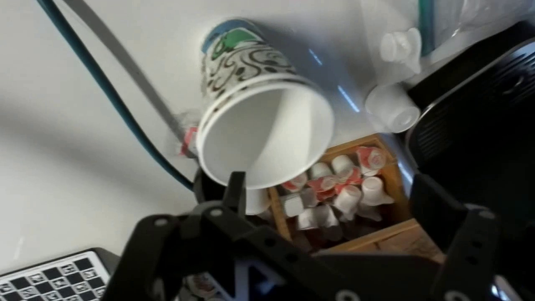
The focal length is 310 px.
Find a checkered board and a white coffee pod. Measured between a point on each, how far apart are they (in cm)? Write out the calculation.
Checkered board: at (67, 279), depth ≈ 42.8 cm
White coffee pod: at (376, 197), depth ≈ 42.0 cm
Gap across the image ≈ 44.2 cm
Depth gap = 42.8 − 42.0 = 0.8 cm
Distance = √(gap across the image² + depth gap²) = √(44.2² + 0.8²) = 44.2 cm
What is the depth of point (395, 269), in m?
0.090
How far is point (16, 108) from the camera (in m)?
0.258
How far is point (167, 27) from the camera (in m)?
0.245
